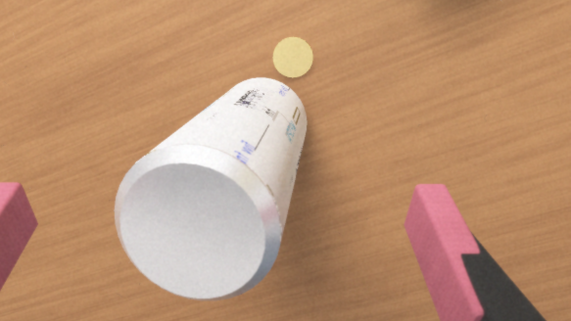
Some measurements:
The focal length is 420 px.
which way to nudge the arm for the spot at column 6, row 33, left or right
left
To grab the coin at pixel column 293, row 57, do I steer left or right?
right
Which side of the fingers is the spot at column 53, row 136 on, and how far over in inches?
left: 5.0 inches
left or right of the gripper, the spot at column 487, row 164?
right
